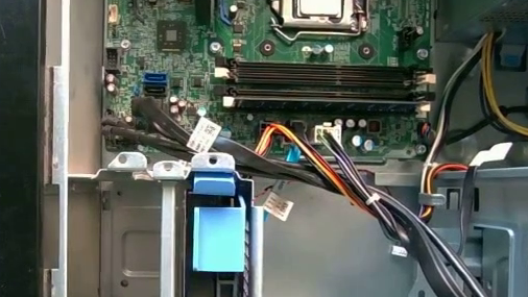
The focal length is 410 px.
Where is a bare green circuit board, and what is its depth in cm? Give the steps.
Position in the image: (154, 32)
Edge pixels: (105, 49), (430, 49)
Size in the image = 430 - 105 = 325 px
Real size: about 24.3 cm
Distance from the camera = focal length * real size / size in the image = 410 * 24.3 / 325 = 30.7 cm
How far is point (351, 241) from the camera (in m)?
0.331
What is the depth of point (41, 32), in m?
0.147
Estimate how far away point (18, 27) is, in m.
0.146
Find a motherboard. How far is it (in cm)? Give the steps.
Position in the image: (244, 32)
Edge pixels: (104, 50), (430, 50)
Size in the image = 430 - 104 = 326 px
Real size: about 24.3 cm
Distance from the camera = focal length * real size / size in the image = 410 * 24.3 / 326 = 30.6 cm
